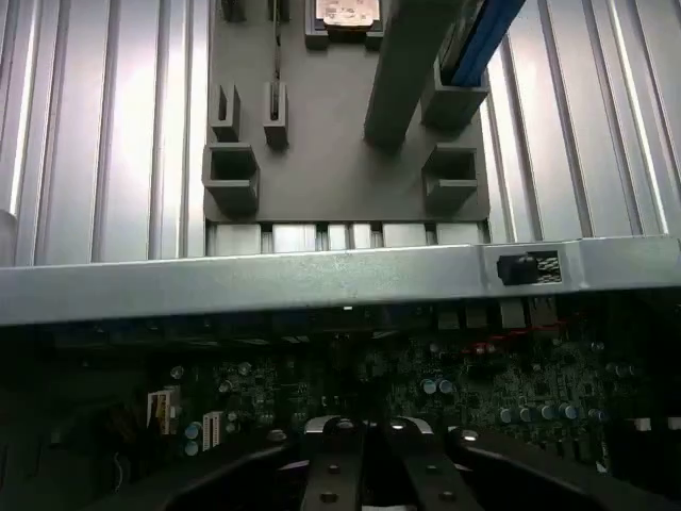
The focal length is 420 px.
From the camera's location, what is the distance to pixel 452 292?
12.6cm

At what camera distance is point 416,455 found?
9.1 centimetres

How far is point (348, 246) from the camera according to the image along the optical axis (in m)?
0.30

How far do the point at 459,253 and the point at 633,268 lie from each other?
0.182 ft

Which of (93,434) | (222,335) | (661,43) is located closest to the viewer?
(222,335)

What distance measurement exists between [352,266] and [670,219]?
31.5cm

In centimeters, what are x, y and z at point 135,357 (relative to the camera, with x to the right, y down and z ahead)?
(-11.7, 5.5, 23.9)

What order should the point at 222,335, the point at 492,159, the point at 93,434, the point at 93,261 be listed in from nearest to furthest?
the point at 222,335 → the point at 93,434 → the point at 93,261 → the point at 492,159

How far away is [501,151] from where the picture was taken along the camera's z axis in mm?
327

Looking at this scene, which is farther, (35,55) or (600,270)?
(35,55)

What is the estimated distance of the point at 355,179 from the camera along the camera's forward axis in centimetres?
31.4

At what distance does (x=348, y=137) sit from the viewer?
32.2 centimetres

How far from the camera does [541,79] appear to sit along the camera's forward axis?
1.130 feet

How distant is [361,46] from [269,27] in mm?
77

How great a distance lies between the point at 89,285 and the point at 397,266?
0.09 meters

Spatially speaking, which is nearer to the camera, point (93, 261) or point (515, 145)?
point (93, 261)

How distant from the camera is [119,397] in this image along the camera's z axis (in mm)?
219

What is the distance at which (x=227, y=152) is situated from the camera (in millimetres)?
279

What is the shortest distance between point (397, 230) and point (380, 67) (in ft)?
0.37

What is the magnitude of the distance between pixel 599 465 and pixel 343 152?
0.27m

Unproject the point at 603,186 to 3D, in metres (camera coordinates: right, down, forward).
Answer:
(0.205, -0.057, 0.322)

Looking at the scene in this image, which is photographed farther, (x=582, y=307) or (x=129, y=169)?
(x=129, y=169)

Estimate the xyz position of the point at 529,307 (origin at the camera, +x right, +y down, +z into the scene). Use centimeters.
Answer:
(11.3, 2.8, 24.9)
